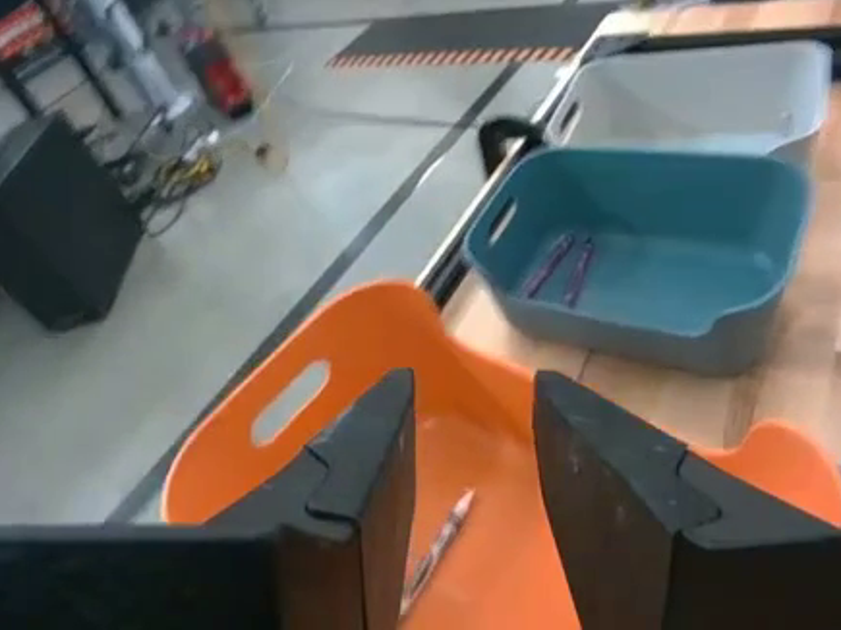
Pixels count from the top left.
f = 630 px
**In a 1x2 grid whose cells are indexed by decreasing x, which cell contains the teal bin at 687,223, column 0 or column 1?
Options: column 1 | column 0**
column 0

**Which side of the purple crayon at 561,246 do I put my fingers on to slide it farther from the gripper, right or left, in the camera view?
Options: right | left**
left

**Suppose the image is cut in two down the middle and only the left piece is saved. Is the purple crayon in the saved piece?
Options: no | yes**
no

